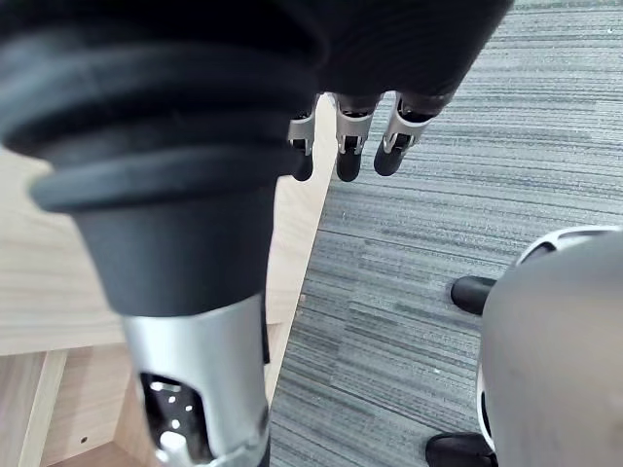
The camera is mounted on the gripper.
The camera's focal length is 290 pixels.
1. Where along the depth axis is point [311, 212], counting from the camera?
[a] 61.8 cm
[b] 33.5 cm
[a] 61.8 cm
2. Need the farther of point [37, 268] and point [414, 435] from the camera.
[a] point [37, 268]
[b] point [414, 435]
[b] point [414, 435]
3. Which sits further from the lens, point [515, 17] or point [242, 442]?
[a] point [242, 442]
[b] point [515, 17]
[b] point [515, 17]
